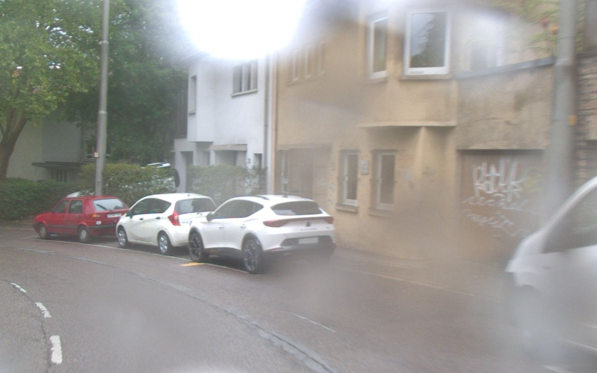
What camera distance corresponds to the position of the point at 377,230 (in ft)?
53.9

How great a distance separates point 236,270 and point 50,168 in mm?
33233

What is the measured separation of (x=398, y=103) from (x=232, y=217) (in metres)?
4.23

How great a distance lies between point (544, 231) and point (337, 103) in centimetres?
1178

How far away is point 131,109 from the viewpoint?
34535 mm

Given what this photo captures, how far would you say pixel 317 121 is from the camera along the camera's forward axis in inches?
761

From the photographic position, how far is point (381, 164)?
54.5 feet

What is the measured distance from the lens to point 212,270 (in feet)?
47.2

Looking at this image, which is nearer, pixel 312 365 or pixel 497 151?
pixel 312 365

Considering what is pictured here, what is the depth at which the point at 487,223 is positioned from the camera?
1388cm

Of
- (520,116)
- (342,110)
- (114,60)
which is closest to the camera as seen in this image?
(520,116)

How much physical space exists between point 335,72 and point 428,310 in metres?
10.0

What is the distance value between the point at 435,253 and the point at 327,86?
5.91 meters

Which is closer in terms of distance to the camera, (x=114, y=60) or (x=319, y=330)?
(x=319, y=330)

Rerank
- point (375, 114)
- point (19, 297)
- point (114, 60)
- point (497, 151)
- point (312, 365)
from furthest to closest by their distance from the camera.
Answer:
point (114, 60)
point (375, 114)
point (497, 151)
point (19, 297)
point (312, 365)

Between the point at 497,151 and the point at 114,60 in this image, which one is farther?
the point at 114,60

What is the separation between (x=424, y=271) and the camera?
13.2 meters

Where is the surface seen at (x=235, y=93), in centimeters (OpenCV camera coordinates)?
(-231, -323, 2525)

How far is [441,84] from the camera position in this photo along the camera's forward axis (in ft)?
47.9

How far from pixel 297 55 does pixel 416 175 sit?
751cm

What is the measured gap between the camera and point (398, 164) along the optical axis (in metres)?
15.6

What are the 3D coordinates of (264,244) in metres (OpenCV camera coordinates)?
(-0.68, 1.09, 13.59)

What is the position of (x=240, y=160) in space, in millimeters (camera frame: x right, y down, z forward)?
(-2020, -866, 24004)
